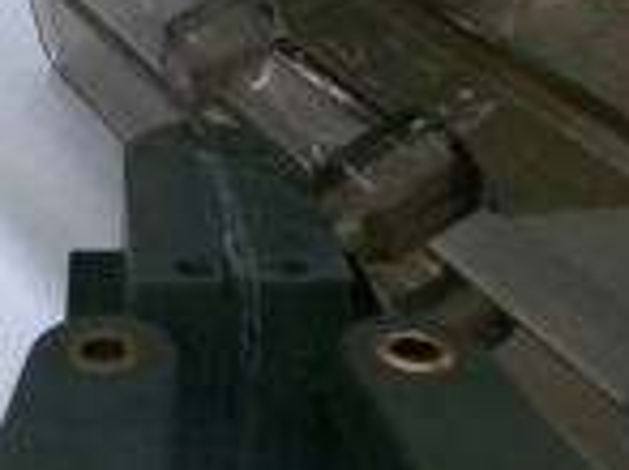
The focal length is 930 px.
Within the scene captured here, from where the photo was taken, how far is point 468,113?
78 millimetres

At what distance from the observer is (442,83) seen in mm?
79

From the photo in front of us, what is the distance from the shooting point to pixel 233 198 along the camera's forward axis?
8.6 cm

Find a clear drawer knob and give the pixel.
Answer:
[305, 134]

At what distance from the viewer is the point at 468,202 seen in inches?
3.27

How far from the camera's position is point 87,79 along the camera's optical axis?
20.2cm

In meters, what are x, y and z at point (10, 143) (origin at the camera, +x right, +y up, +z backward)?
(-0.071, 0.021, -0.209)

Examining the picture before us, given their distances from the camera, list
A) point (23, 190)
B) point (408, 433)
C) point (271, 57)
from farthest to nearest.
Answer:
point (23, 190)
point (271, 57)
point (408, 433)

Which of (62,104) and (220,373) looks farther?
(62,104)

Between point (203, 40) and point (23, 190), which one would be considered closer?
point (203, 40)

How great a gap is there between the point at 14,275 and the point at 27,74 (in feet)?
0.201

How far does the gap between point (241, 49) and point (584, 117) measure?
0.130 feet

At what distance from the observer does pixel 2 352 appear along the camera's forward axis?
0.578ft

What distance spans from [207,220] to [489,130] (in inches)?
0.98

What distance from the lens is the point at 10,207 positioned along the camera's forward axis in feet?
0.648

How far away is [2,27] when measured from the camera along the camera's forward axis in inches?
9.18

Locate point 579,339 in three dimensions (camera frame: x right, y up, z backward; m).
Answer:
(0.021, -0.008, -0.082)

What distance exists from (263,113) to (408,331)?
3.3 cm
